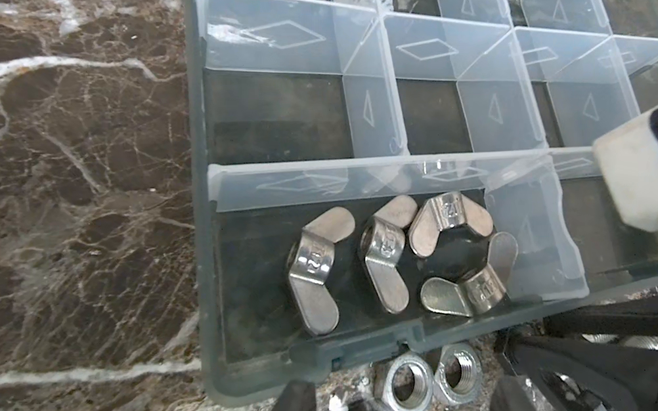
the point at <153, 405> observed depth (centimeters): 18.6
the point at <492, 21> observed depth (centimeters): 21.7
the point at <526, 191> observed depth (centimeters): 20.5
the point at <444, 90> observed depth (centimeters): 25.3
the point at <333, 151> observed depth (centimeters): 22.6
